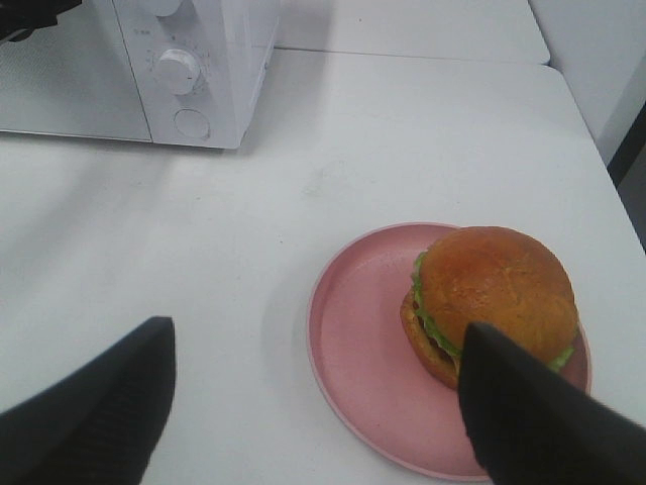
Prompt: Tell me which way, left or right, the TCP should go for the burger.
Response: right

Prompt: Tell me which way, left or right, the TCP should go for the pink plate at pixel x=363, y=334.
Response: right

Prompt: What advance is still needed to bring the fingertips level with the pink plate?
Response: about 22.7cm

